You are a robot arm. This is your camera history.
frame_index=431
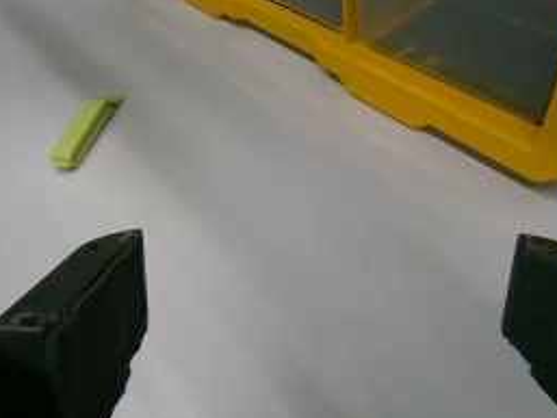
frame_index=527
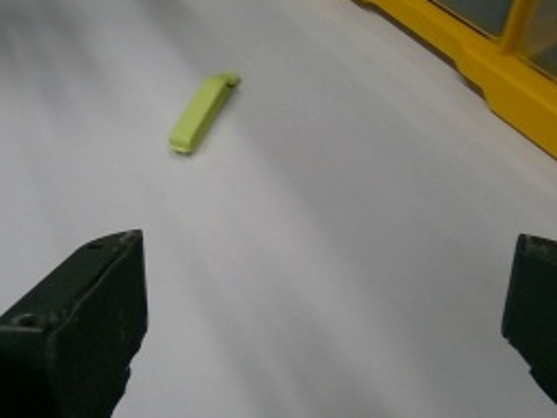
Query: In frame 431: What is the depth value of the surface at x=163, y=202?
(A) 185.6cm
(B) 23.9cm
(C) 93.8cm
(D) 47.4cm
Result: B
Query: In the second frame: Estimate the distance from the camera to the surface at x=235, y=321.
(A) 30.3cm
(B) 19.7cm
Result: B
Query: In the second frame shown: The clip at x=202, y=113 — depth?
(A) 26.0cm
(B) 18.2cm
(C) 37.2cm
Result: A
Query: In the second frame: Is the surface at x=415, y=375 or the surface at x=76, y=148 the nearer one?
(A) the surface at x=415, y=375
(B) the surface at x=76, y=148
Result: A
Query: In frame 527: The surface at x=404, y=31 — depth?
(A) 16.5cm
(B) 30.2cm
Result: B
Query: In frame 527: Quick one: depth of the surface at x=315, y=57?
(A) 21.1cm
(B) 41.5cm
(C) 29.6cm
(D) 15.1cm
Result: C
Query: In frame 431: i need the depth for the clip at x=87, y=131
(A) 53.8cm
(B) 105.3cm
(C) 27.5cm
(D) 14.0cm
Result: C
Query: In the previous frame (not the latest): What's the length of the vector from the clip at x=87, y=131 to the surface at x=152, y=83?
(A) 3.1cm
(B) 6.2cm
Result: B
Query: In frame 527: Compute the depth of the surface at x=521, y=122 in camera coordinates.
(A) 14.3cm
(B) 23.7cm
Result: B
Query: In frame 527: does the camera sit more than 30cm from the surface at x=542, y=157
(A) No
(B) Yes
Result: A
